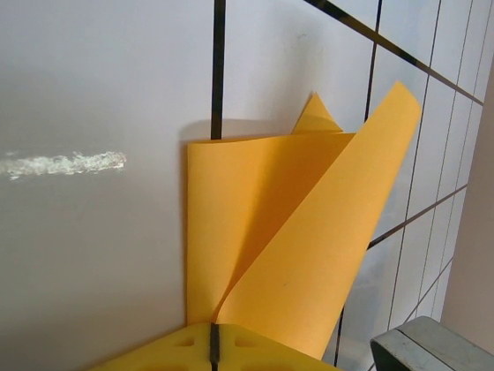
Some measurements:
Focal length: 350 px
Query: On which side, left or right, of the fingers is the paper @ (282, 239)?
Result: Right.
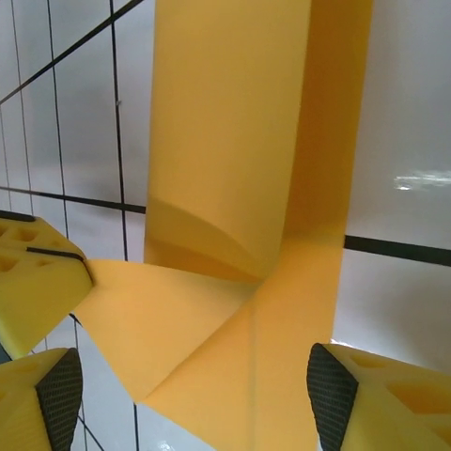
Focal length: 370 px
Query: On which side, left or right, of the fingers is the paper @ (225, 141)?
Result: Right.
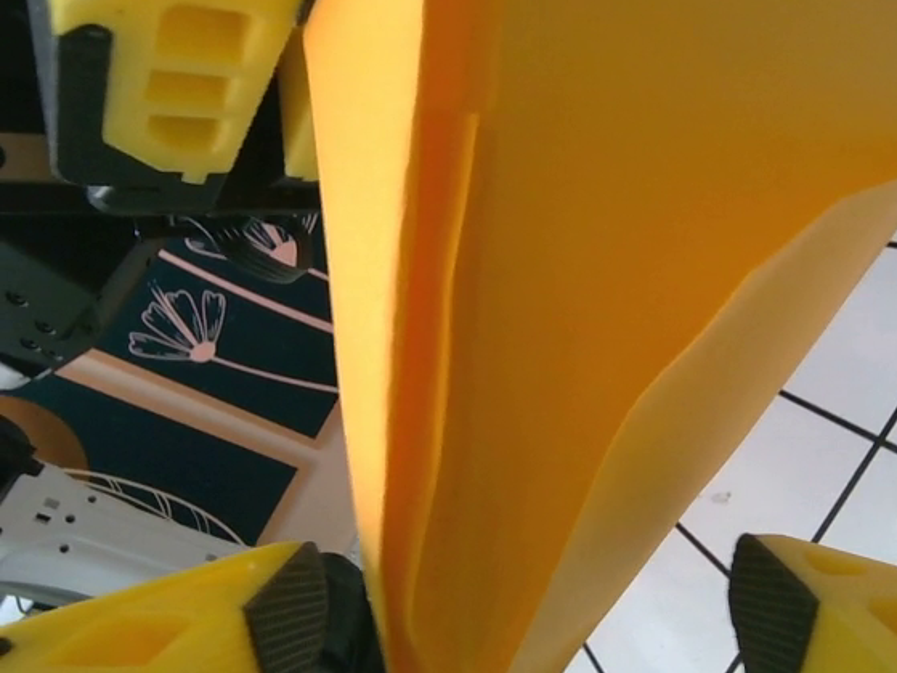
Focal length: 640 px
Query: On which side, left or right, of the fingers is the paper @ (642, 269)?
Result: Right.
